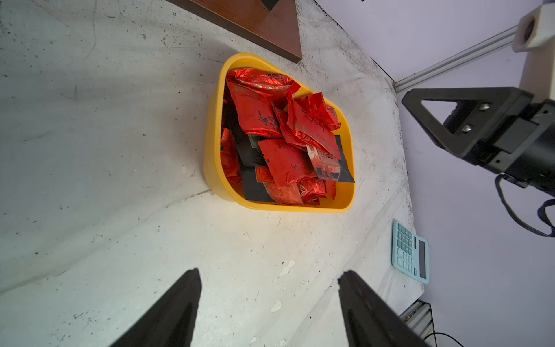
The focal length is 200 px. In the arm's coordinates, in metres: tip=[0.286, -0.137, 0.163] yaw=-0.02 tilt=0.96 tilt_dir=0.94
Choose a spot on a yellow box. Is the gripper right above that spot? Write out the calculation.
Yellow box: pixel (241, 60)
Spot straight below the gripper: (183, 253)
Error right in the picture ≈ 0.019 m
Error up in the picture ≈ 0.187 m
Picture right, in the arm's axes = (cos(yaw), sin(yaw)) = (cos(-0.02), sin(-0.02)) = (1.000, -0.020)
Picture up, in the arm's axes = (-sin(yaw), cos(yaw)) = (0.020, 1.000)
Move = error right · picture right + error up · picture up = 0.019 · (1.000, -0.020) + 0.187 · (0.020, 1.000) = (0.023, 0.187) m
New position = tip + move = (0.286, -0.137) + (0.023, 0.187) = (0.309, 0.050) m
Distance to move = √(0.023² + 0.187²) = 0.188 m
Lined up (within 0.02 m)? 0.188 ≥ 0.02, so no
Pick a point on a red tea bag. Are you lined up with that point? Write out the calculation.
Red tea bag: pixel (288, 162)
Spot straight below the gripper: (183, 253)
Error right in the picture ≈ 0.084 m
Error up in the picture ≈ 0.093 m
Picture right, in the arm's axes = (cos(yaw), sin(yaw)) = (cos(-0.02), sin(-0.02)) = (1.000, -0.020)
Picture up, in the arm's axes = (-sin(yaw), cos(yaw)) = (0.020, 1.000)
Move = error right · picture right + error up · picture up = 0.084 · (1.000, -0.020) + 0.093 · (0.020, 1.000) = (0.086, 0.091) m
New position = tip + move = (0.286, -0.137) + (0.086, 0.091) = (0.372, -0.046) m
Distance to move = √(0.086² + 0.091²) = 0.125 m
Lined up (within 0.02 m)? 0.125 ≥ 0.02, so no
